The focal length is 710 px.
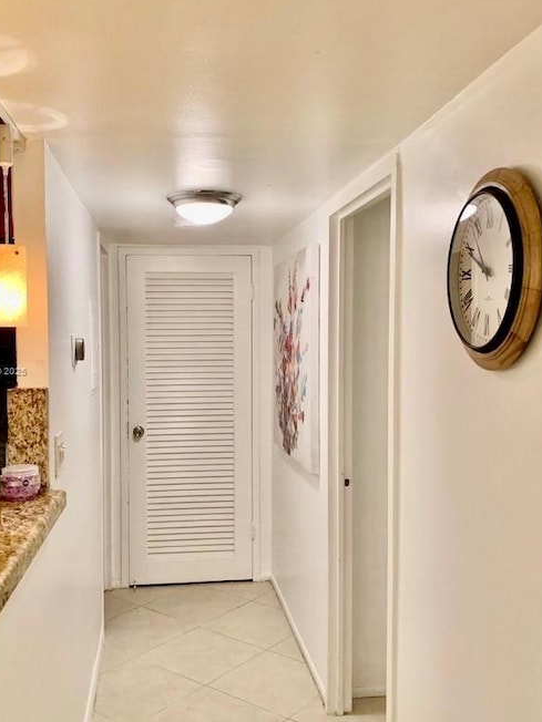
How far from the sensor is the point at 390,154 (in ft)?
7.07

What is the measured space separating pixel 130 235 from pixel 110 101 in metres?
2.28

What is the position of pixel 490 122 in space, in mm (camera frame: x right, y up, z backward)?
(456, 498, -1516)

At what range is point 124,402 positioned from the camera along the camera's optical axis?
430cm

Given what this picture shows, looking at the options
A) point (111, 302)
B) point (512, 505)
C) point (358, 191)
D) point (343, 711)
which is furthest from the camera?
point (111, 302)

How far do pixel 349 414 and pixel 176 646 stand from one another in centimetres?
159

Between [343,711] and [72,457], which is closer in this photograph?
[72,457]

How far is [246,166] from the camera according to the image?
230 centimetres

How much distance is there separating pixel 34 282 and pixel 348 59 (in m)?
1.07

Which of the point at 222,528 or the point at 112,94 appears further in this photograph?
the point at 222,528

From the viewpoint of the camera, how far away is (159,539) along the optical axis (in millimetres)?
4378

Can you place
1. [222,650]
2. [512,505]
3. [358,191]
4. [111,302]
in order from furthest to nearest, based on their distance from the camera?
[111,302] > [222,650] > [358,191] > [512,505]

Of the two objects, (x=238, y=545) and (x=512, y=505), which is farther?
(x=238, y=545)

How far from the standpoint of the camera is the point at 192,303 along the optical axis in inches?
171

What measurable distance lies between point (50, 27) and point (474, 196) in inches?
35.6

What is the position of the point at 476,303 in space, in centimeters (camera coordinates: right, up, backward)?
(44, 12, -156)

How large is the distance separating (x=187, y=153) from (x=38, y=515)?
1.12 meters

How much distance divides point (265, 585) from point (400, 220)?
2.98 metres

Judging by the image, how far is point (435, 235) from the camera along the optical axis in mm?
1852

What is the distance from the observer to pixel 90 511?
310 centimetres

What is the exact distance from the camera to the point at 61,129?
1.84m

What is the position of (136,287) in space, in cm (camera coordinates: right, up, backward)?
(-81, 44, -426)

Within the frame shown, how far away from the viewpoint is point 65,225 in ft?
7.92
